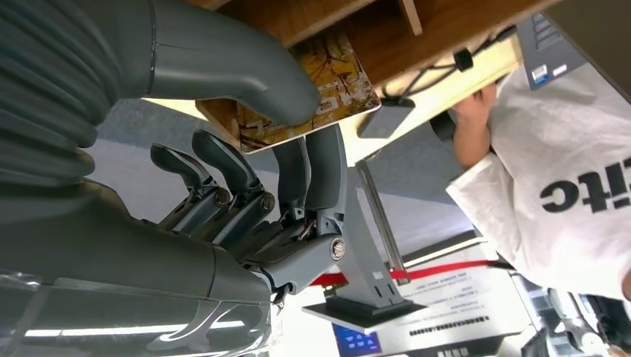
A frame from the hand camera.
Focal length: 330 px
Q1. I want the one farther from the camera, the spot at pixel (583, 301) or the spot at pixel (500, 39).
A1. The spot at pixel (583, 301)

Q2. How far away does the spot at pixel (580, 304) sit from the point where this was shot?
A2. ~1.45 m

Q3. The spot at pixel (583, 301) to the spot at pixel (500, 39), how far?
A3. ~1.66 m

